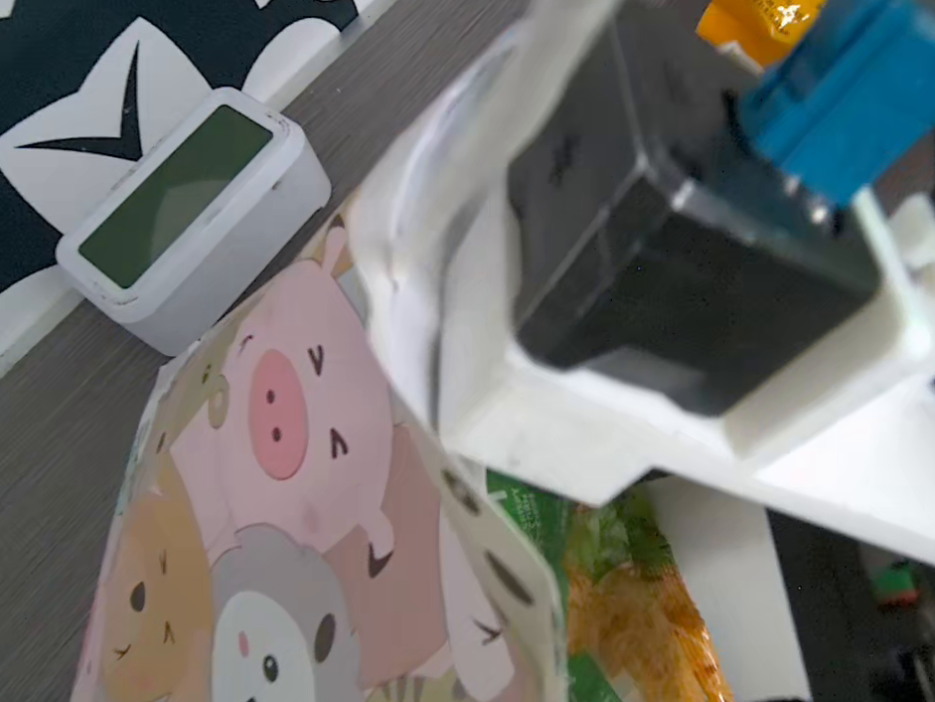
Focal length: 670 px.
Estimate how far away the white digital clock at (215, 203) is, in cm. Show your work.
Actual size ≈ 13.3 cm
Edge pixels: (106, 313), (295, 123)
Apparent size = √((295 − 106)² + (313 − 123)²) = 268 px
Depth = focal length × actual size ÷ apparent size = 670 × 13.3 ÷ 268 = 33.2 cm
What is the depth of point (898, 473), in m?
0.10
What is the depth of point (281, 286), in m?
0.18
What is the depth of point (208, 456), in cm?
18.5
